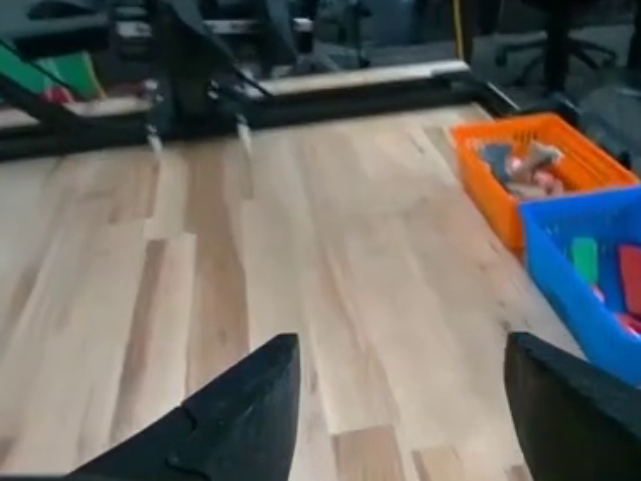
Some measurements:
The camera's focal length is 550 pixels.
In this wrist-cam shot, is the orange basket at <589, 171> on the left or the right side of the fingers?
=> Easy: right.
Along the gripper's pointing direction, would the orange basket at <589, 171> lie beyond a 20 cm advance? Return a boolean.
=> True
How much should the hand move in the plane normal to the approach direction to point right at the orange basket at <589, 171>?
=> The gripper should go 19.5 cm to the right and 4.4 cm down.
